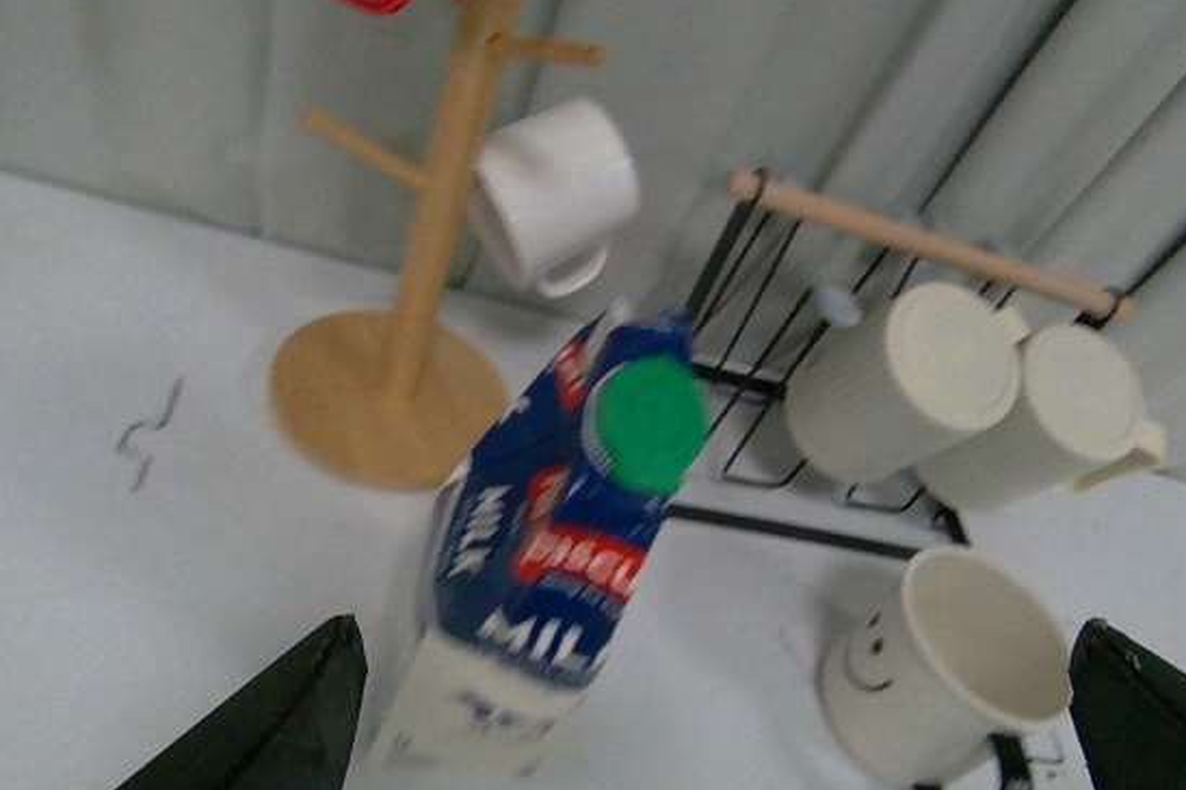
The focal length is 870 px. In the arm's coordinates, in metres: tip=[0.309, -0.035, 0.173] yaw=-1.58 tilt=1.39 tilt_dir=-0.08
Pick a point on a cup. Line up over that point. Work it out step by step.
Cup: at (923, 717)
Going straight down, the gripper lands: below the image
Error right in the image ≈ 0.206 m
Error up in the image ≈ 0.142 m
Image right, in the arm's axes = (cos(yaw), sin(yaw)) = (cos(-1.58), sin(-1.58)) = (-0.009, -1.000)
Image up, in the arm's axes = (-sin(yaw), cos(yaw)) = (1.000, -0.009)
Move = error right × image right + error up × image up = 0.206 × (-0.009, -1.000) + 0.142 × (1.000, -0.009) = (0.140, -0.207) m
New position = tip + move = (0.309, -0.035) + (0.140, -0.207) = (0.449, -0.242) m
Distance to move = √(0.140² + (-0.207)²) = 0.250 m
Lined up to begin with (within 0.02 m)? 0.250 ≥ 0.02, so no
